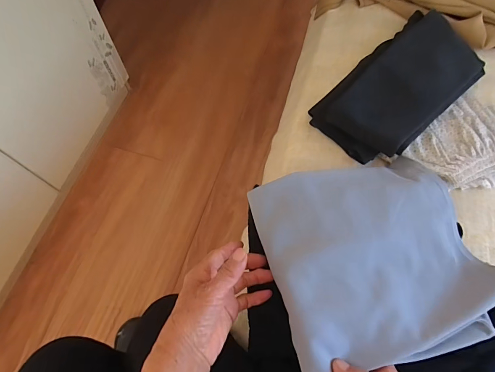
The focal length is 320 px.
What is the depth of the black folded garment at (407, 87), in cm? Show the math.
Edge pixels: (338, 145), (455, 32)
True span ≈ 29.0 cm
Span in the image = √((455 - 338)² + (145 - 32)²) = 163 px
Depth = focal length × true span / span in the image = 320 × 29.0 / 163 = 56.9 cm
